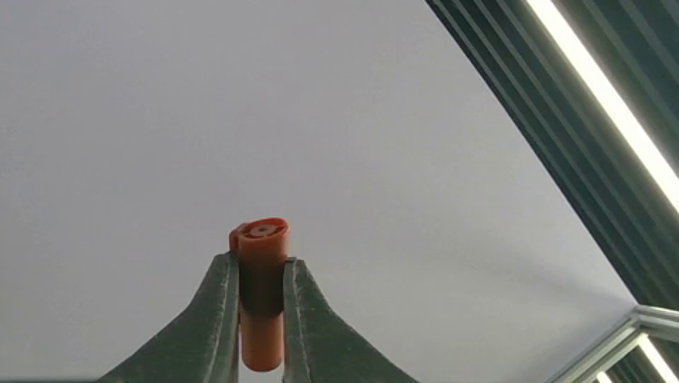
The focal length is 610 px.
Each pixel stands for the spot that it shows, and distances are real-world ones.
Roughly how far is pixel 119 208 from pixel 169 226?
2.95 inches

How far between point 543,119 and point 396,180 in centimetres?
213.9

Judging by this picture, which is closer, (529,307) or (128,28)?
(128,28)

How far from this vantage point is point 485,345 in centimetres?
91.9

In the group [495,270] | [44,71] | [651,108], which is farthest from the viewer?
[651,108]

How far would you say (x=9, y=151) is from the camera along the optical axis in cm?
81.2

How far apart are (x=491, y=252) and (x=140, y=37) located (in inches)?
23.57

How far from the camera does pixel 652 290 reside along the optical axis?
9.208 feet

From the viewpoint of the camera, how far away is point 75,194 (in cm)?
82.7

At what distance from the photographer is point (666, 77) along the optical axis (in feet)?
7.187

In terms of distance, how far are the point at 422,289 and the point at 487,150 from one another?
0.225 m

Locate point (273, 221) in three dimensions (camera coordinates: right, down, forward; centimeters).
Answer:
(-1.6, 0.7, 14.3)

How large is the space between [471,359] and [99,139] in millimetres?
628

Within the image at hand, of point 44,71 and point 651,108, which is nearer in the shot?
point 44,71

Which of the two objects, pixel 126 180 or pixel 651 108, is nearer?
pixel 126 180

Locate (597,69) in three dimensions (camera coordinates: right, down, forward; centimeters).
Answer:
(94.4, -45.0, 234.9)

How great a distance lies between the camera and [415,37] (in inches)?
35.86

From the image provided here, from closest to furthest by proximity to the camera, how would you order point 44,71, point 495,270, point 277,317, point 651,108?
point 277,317 < point 44,71 < point 495,270 < point 651,108

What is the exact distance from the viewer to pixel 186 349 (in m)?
0.085

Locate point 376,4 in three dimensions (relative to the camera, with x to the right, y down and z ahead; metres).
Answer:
(0.052, -0.275, 0.904)

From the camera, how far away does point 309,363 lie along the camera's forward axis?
8.1 centimetres

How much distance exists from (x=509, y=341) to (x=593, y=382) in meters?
0.131

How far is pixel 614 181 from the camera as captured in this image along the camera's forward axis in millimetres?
2696
